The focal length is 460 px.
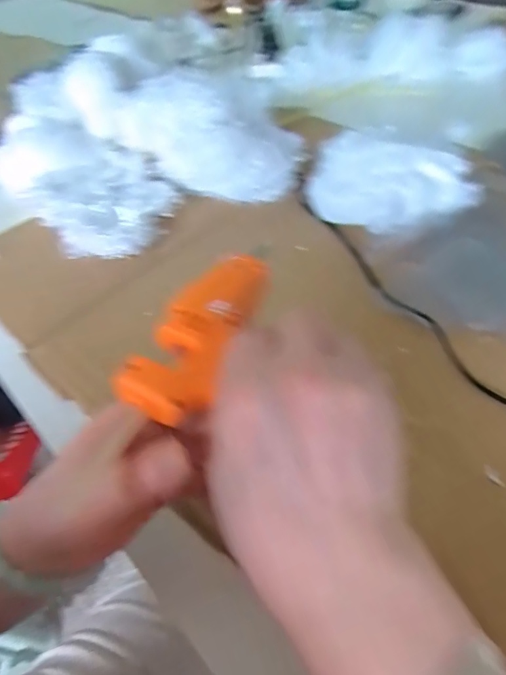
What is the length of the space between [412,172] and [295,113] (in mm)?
285

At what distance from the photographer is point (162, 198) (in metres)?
0.511

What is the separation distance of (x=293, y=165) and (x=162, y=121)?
19.5cm

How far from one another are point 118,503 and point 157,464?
0.089 ft

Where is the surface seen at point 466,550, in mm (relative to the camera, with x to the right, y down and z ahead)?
(123, 123, 266)

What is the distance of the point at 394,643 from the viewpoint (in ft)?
0.451

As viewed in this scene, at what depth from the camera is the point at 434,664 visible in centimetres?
13.4

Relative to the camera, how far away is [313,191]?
49.5 cm

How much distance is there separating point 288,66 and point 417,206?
0.453 metres

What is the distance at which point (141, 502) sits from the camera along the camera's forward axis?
204 mm

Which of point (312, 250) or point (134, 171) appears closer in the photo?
point (312, 250)

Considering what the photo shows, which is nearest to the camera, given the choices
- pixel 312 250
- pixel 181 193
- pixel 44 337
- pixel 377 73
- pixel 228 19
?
pixel 44 337

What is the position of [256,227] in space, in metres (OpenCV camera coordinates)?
(0.004, -0.122, 0.511)

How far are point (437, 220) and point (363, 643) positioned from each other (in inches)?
16.66

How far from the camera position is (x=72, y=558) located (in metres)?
0.224

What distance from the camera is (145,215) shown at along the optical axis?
488 millimetres

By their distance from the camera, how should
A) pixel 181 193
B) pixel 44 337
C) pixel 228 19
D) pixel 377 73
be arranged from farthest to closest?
pixel 228 19
pixel 377 73
pixel 181 193
pixel 44 337

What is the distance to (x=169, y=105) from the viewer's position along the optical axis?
574 mm

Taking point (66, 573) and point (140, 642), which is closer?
point (66, 573)

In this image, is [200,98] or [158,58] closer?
[200,98]

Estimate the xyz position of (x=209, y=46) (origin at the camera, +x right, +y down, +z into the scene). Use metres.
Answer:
(-0.085, -0.566, 0.893)

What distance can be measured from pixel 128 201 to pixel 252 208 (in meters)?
0.139

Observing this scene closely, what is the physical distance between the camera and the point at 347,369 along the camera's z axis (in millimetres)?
182
